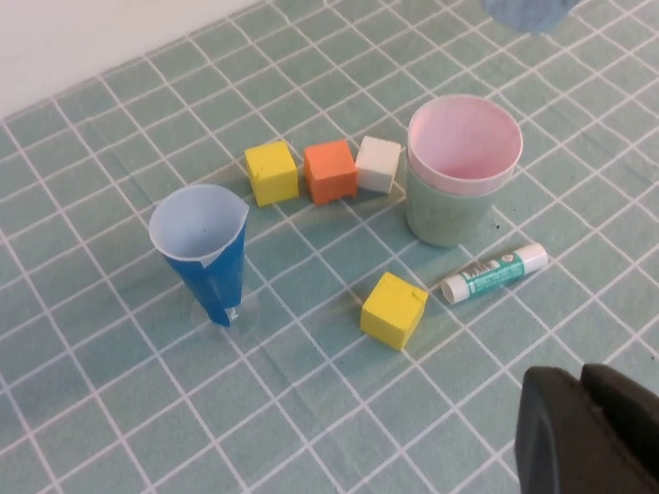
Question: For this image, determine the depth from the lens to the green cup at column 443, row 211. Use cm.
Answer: Approx. 43.9 centimeters.

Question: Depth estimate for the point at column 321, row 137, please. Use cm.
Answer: Approx. 56.2 centimeters.

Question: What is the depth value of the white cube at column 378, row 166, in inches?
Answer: Approx. 20.0 inches.

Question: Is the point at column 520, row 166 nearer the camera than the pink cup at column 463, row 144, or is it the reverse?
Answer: The pink cup at column 463, row 144.

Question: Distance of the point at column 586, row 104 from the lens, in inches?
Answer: Approx. 23.2 inches.

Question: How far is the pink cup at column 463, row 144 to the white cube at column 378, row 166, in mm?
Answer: Approx. 73 millimeters.

